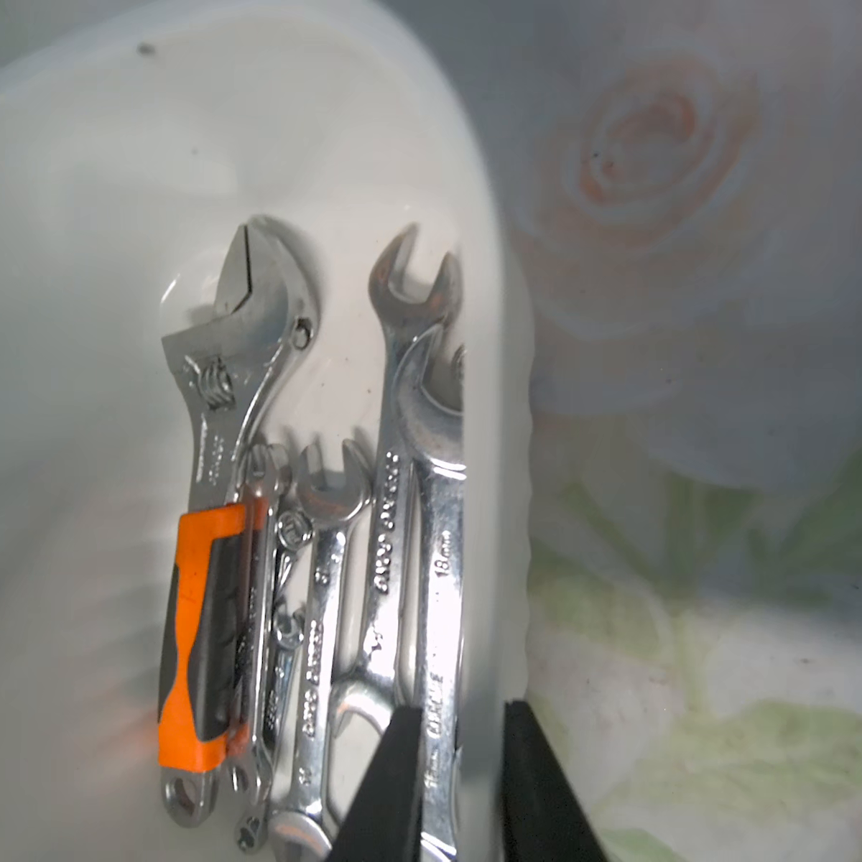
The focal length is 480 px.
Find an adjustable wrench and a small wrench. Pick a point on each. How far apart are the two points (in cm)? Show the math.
Adjustable wrench: pixel (233, 357), depth ≈ 16.3 cm
Small wrench: pixel (334, 507), depth ≈ 15.5 cm
Difference across the image ≈ 5.8 cm
Depth difference = 16.3 - 15.5 = 0.8 cm
Total distance = √(difference across the image² + depth difference²) = √(5.8² + 0.8²) = 5.9 cm
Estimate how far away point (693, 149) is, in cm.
11.1
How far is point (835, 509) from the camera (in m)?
0.107
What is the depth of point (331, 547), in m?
0.157
